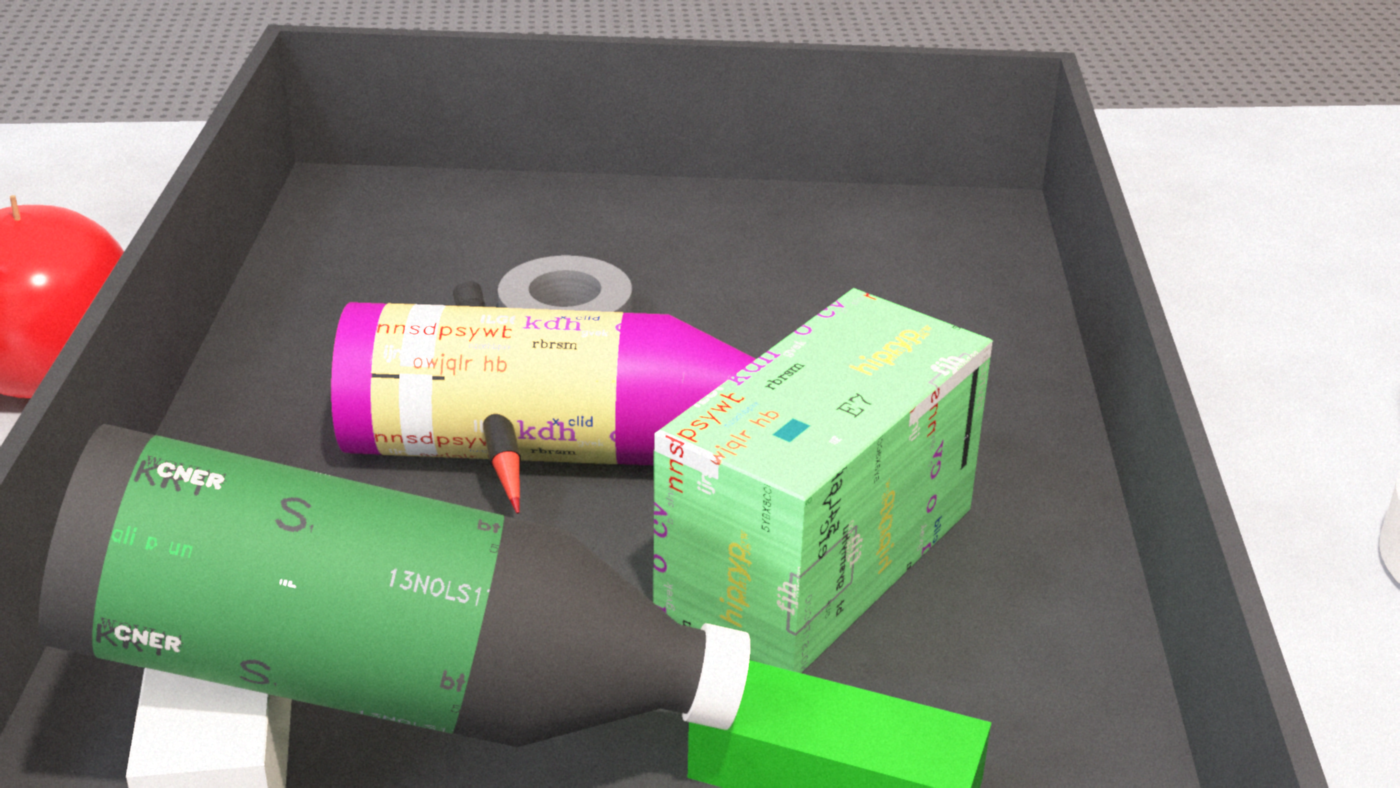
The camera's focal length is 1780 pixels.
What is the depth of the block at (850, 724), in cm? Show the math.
Actual size ≈ 9.3 cm
Endpoints: (689, 724), (990, 724)
Size in pixels = 990 - 689 = 301 px
Depth = focal length × actual size / size in pixels = 1780 × 9.3 / 301 = 55.0 cm
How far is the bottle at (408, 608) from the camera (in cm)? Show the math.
Actual size ≈ 20.1 cm
Endpoints: (54, 530), (744, 683)
Size in pixels = √((744 - 54)² + (683 - 530)²) = 707 px
Depth = focal length × actual size / size in pixels = 1780 × 20.1 / 707 = 50.6 cm
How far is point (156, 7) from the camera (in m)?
2.959
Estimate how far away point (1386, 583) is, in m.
0.658
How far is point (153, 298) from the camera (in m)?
0.707
